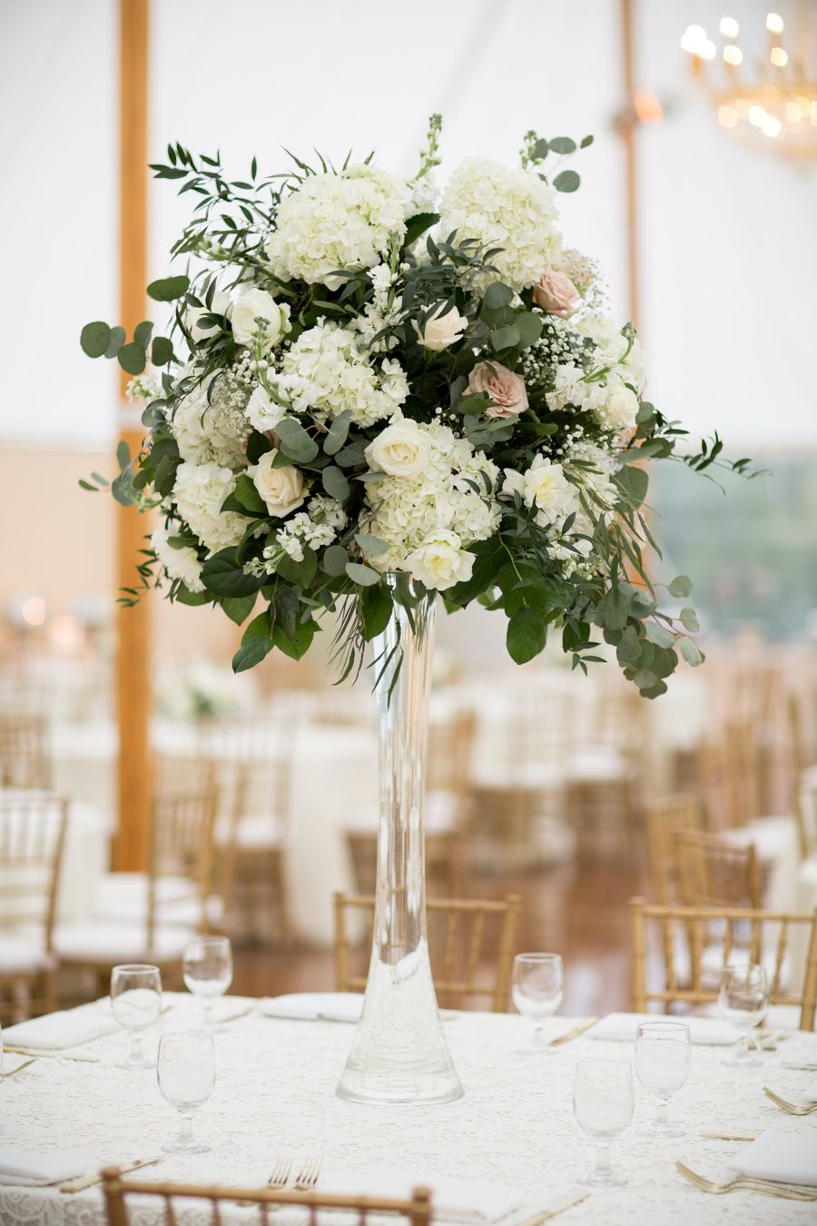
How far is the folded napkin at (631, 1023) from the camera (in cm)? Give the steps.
Endpoints: (591, 1026), (736, 1034)
Physical size: about 25.5 cm
Size in the image = sqrt((736 - 591)^2 + (1034 - 1026)^2) = 145 px
Focal length: about 1530 px
Depth = focal length * physical size / size in the image = 1530 * 25.5 / 145 = 269.1 cm
